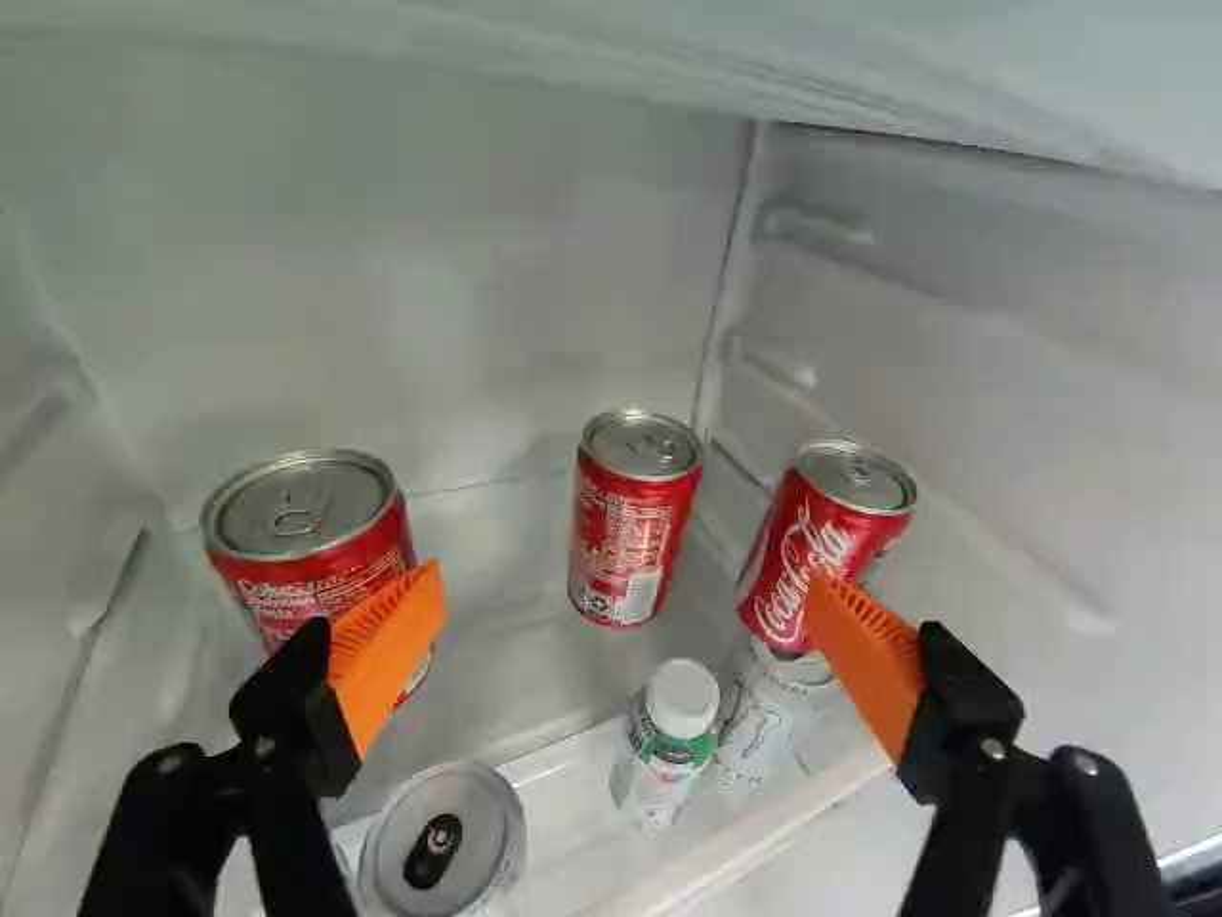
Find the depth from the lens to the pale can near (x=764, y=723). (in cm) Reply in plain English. Approximately 27.2 cm.
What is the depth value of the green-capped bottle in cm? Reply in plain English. Looks like 25.3 cm.
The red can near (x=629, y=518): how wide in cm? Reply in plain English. roughly 4.8 cm
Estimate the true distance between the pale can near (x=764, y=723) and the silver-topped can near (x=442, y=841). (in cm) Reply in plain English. Around 18.1 cm.
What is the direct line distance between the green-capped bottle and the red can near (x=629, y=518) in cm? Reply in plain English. Around 15.1 cm, point to point.
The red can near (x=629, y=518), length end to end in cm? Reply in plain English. Probably 10.4 cm.
